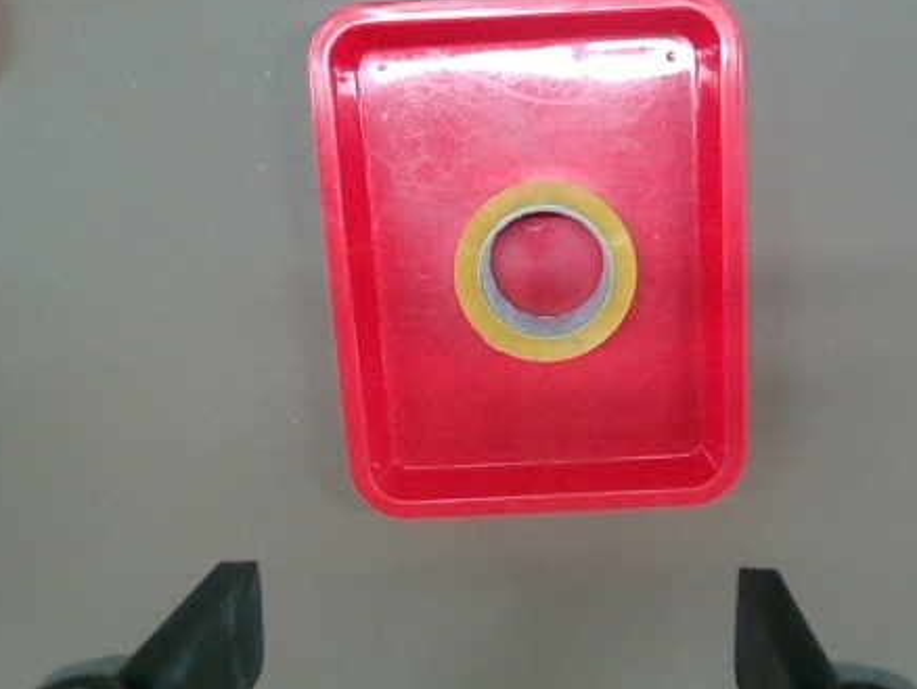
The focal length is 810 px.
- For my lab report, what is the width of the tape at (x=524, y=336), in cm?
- Approx. 11.0 cm.
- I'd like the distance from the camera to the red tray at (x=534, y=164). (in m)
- Approx. 0.530 m.
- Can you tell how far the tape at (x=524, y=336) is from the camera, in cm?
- Approx. 50.1 cm.
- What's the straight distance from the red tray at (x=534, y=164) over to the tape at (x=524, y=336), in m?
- Approx. 0.114 m.
